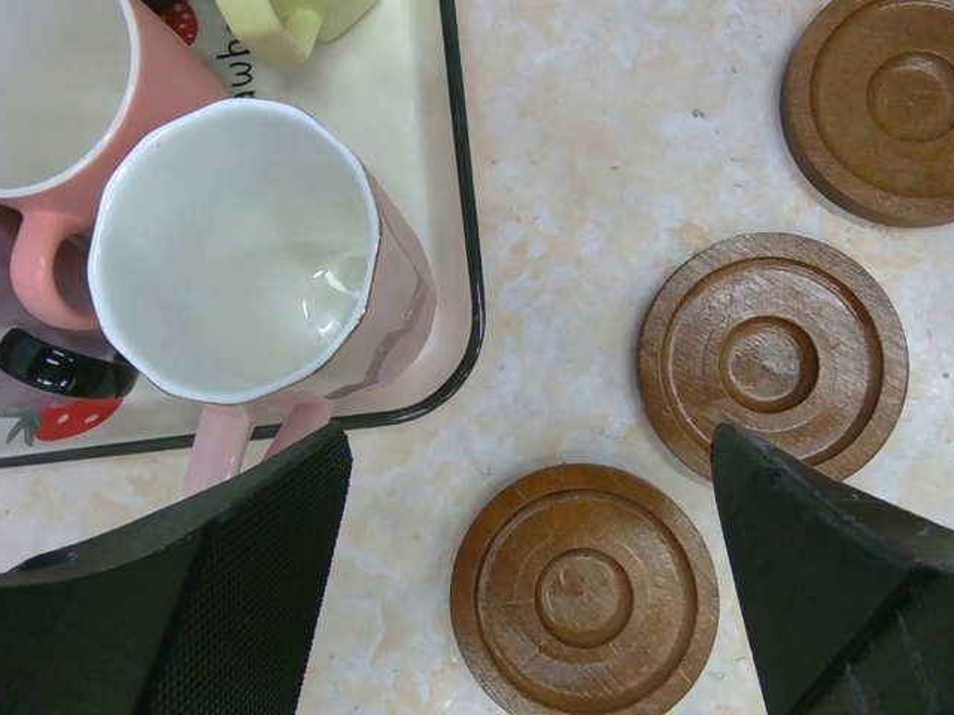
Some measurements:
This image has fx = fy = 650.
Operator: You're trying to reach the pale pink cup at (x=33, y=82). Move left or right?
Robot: left
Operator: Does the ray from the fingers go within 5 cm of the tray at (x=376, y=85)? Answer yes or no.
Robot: no
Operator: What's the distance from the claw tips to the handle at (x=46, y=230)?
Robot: approx. 17.3 cm
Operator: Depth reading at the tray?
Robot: approx. 29.3 cm
